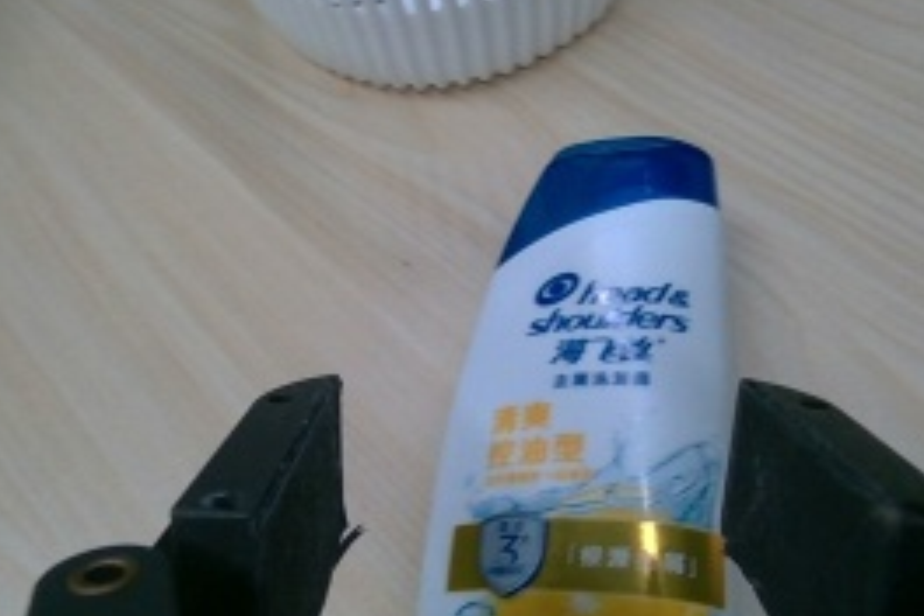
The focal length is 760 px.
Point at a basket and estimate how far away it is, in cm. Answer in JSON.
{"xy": [428, 15], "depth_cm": 22.1}
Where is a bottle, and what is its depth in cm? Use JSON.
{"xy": [596, 481], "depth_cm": 14.0}
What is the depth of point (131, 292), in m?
0.227
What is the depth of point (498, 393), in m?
0.158
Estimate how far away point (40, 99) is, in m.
0.281
